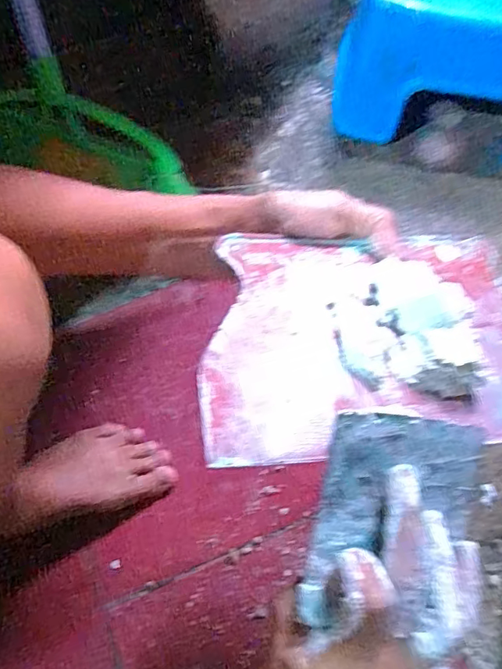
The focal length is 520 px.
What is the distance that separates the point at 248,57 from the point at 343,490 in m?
0.594

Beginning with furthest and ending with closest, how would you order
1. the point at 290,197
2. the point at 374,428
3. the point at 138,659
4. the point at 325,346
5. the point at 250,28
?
the point at 250,28 → the point at 138,659 → the point at 290,197 → the point at 325,346 → the point at 374,428

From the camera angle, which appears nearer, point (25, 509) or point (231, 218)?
point (231, 218)

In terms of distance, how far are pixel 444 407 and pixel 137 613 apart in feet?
1.312

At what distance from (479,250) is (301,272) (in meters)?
0.120

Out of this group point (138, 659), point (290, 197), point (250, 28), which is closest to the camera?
point (290, 197)

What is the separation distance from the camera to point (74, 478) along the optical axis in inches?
19.95

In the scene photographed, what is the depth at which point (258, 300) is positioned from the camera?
276mm

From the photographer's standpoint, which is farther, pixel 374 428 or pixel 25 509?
pixel 25 509

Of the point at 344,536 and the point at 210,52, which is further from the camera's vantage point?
the point at 210,52

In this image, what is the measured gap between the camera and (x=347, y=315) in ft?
0.912

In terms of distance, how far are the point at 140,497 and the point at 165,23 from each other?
527 millimetres

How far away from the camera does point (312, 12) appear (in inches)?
25.63

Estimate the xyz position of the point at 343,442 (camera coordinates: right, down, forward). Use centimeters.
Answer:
(4.2, 4.9, 23.2)

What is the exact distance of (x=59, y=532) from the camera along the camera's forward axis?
1.664ft

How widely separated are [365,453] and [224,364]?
0.078 meters

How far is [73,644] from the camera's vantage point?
497 mm

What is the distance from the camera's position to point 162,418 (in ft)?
1.829

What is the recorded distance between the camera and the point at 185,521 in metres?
0.521

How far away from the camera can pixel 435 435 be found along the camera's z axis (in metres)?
0.240

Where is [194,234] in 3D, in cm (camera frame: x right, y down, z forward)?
(-3.6, -6.3, 33.8)

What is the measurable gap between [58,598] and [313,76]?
0.676m

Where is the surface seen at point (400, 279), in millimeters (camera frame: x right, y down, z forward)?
(82, -30, 286)
